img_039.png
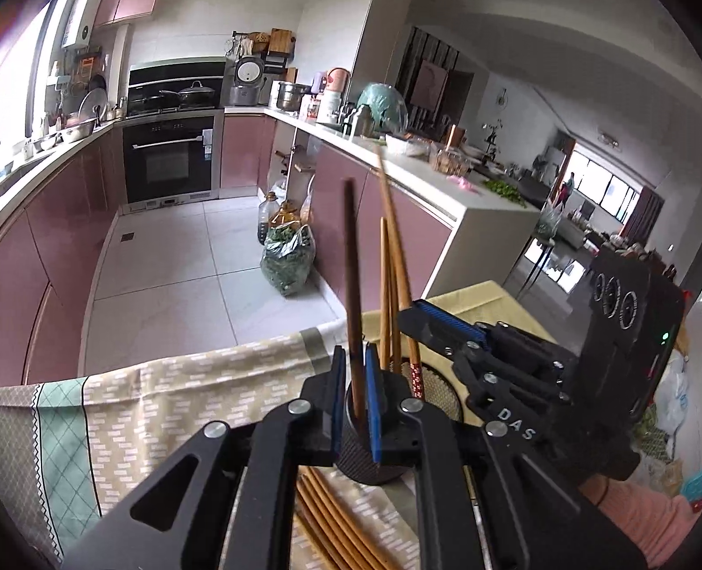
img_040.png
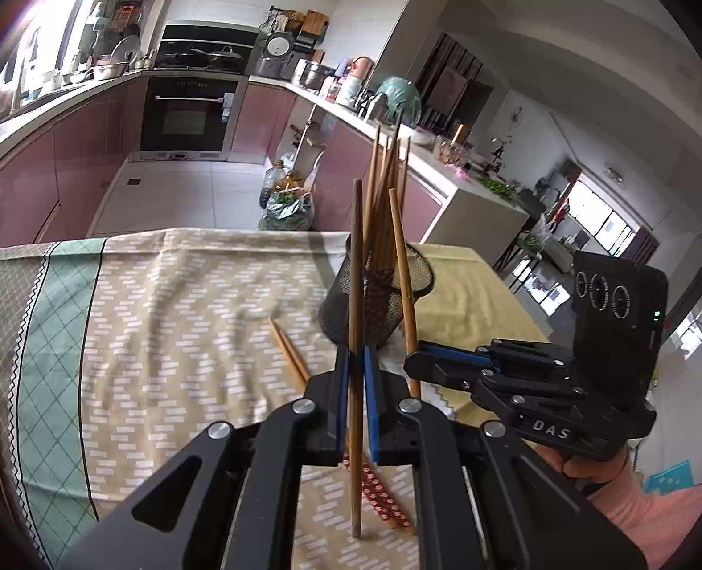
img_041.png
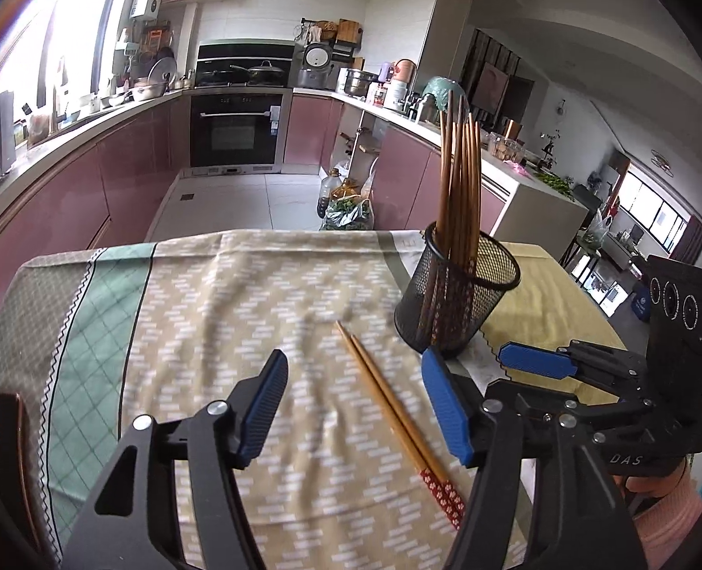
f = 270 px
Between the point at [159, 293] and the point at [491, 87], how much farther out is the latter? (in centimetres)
238 cm

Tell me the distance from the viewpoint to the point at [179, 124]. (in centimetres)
158 cm

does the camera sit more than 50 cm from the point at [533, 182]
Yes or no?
yes

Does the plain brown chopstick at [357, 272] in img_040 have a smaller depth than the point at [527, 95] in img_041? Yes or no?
yes

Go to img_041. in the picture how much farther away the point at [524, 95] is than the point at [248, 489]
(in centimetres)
270 cm

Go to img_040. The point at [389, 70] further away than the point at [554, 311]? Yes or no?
no

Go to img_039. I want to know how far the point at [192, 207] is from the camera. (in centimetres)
190 cm

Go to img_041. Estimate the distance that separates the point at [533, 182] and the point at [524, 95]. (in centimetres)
396 cm

